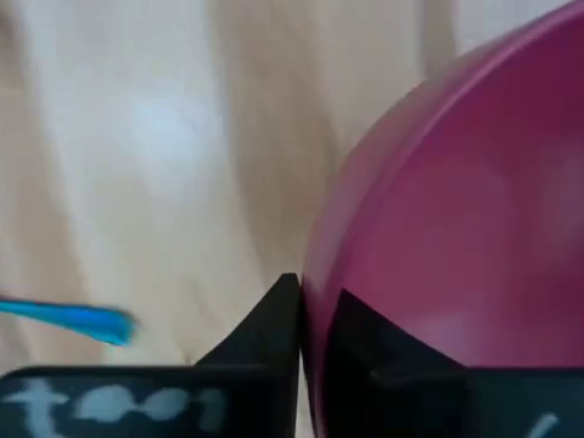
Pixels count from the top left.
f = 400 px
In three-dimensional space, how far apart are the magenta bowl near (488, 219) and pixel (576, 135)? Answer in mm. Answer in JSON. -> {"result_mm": 35}
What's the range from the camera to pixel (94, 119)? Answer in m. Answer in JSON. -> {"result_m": 0.186}
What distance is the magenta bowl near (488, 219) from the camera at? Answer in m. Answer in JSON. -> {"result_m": 0.134}
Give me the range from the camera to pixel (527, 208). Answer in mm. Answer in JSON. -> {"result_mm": 134}
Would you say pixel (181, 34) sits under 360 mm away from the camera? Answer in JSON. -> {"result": true}
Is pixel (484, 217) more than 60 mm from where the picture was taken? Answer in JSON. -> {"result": true}
